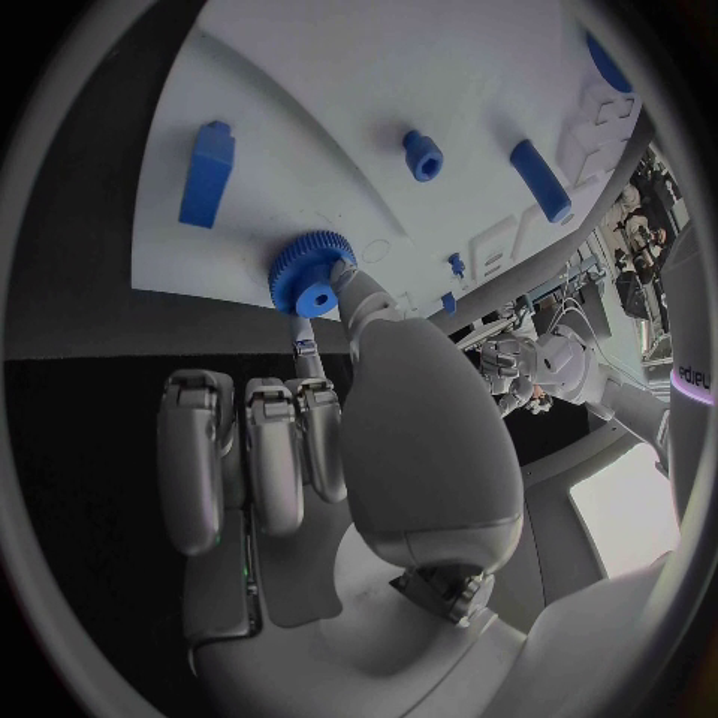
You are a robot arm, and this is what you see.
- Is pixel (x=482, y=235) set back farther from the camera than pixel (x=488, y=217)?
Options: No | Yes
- Yes
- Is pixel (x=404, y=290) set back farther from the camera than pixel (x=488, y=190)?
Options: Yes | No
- Yes
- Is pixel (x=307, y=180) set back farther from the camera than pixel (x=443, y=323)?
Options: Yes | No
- No
